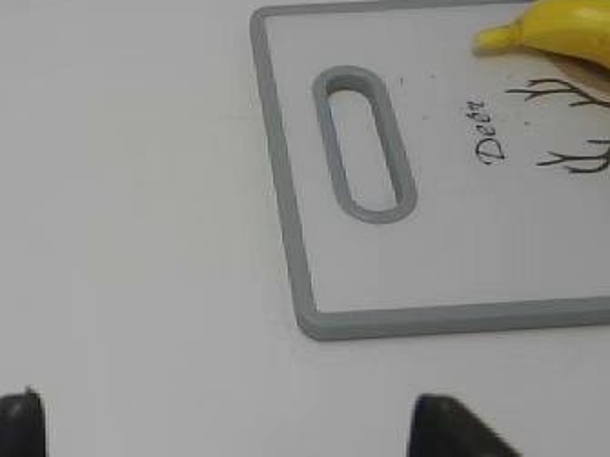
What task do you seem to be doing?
Possibly picking up or placing the banana.
Given the point at x=512, y=355 and the point at x=454, y=102, return the one farther from the camera.
My answer is the point at x=454, y=102.
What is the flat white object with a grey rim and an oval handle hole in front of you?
It is a cutting board.
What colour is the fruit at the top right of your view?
The fruit is yellow.
In the actual world, the cutting board at x=496, y=314 is how far from the point at x=6, y=219? In cm, please. A rough figure will do.
It comes to 23cm.
